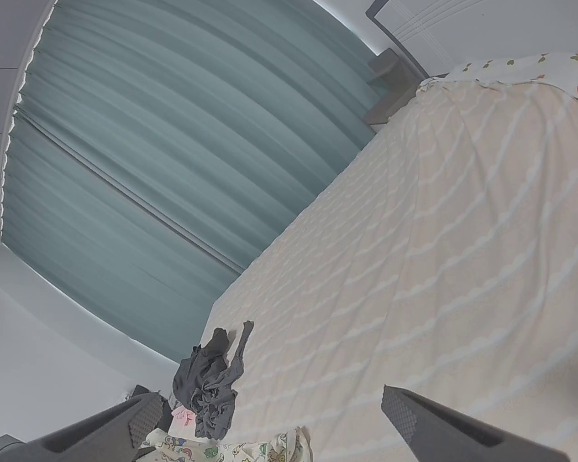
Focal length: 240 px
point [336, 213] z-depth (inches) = 37.6
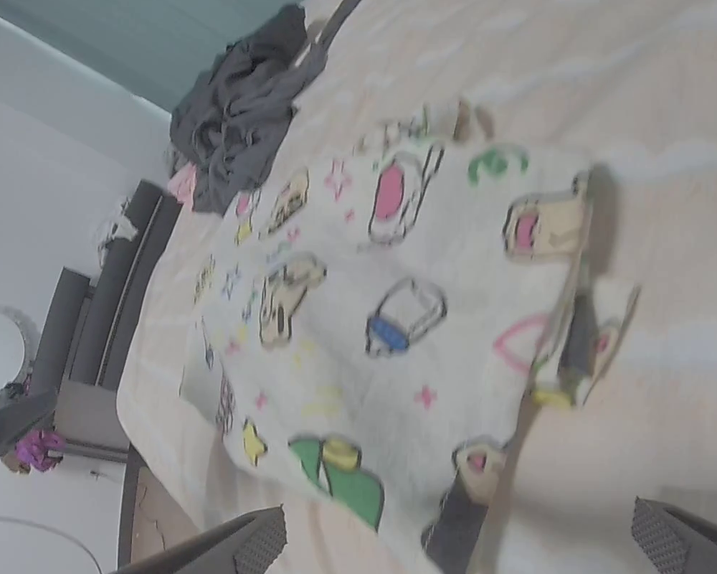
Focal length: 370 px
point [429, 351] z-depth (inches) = 5.3
